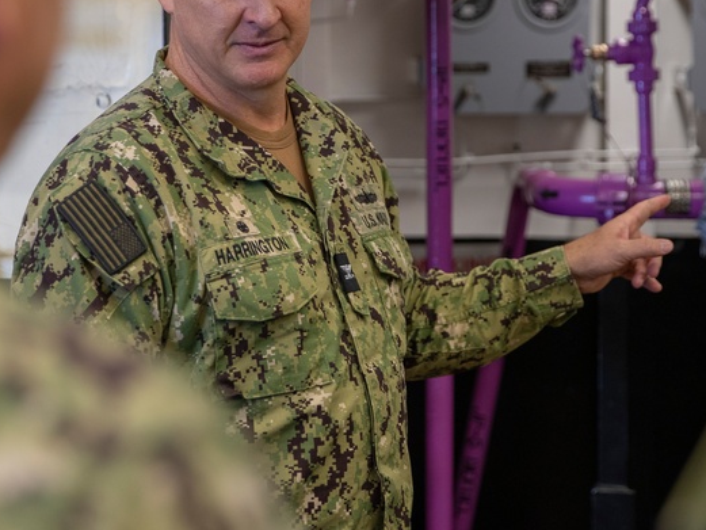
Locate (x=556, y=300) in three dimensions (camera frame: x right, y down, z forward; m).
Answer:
(0.28, 0.05, 1.88)

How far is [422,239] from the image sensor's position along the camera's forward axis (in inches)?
139

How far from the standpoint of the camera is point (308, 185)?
1.80 meters

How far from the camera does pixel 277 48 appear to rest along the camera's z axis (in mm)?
1750

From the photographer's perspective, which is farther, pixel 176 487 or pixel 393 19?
pixel 393 19

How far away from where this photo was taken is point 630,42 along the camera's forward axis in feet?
8.91

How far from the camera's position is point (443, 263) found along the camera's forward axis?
2555 mm

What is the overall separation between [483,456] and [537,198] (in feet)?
1.83

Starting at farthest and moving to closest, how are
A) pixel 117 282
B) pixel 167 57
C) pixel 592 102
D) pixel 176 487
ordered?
pixel 592 102
pixel 167 57
pixel 117 282
pixel 176 487

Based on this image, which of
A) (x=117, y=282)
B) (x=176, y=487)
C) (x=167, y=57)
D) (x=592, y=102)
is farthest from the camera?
(x=592, y=102)

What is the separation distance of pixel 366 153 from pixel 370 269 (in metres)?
0.22

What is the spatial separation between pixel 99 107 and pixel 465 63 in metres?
1.72

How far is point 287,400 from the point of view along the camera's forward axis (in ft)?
5.35

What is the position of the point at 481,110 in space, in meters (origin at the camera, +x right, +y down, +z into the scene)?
(0.34, -0.40, 3.56)

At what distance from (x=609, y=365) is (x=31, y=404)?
2241 mm

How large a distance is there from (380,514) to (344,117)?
59 cm

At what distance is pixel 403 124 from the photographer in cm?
364

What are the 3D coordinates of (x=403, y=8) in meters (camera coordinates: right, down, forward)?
(0.13, -0.67, 3.58)

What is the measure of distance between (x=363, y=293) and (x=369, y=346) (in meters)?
0.07

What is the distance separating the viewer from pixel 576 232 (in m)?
3.60

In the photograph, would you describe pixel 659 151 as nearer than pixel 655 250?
No

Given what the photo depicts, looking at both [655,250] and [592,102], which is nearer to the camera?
[655,250]

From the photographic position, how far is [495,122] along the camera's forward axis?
144 inches
